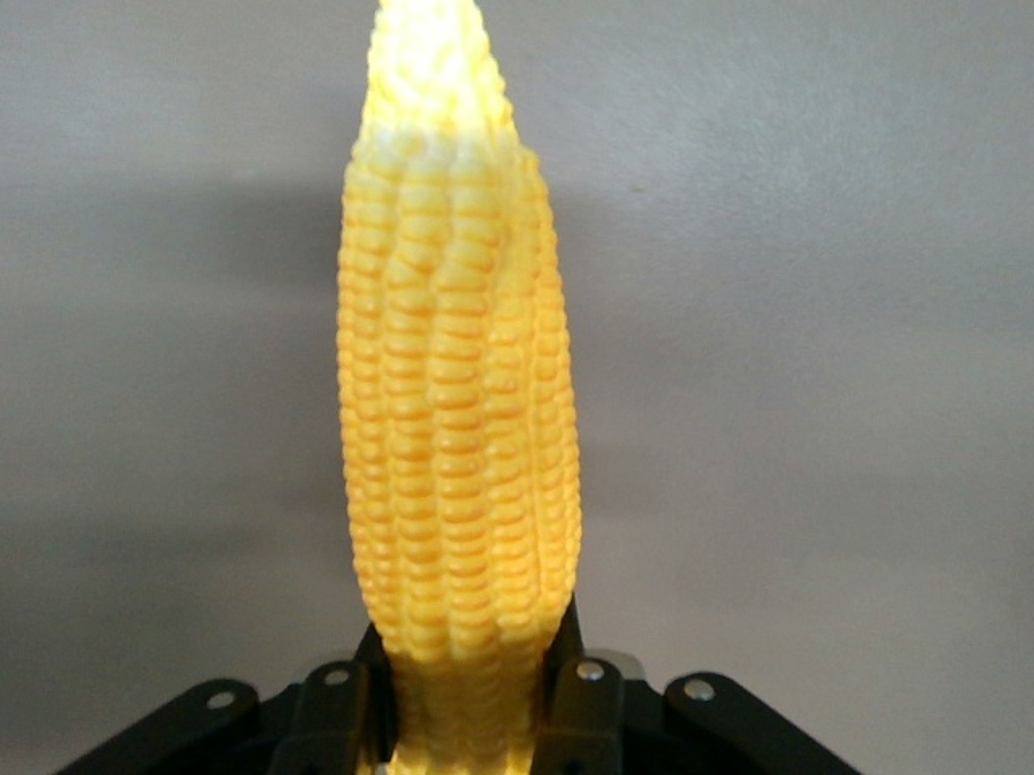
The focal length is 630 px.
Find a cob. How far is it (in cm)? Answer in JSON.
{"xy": [454, 362], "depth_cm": 10.4}
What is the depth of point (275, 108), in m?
0.20
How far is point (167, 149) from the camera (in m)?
0.20
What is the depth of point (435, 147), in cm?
10.0
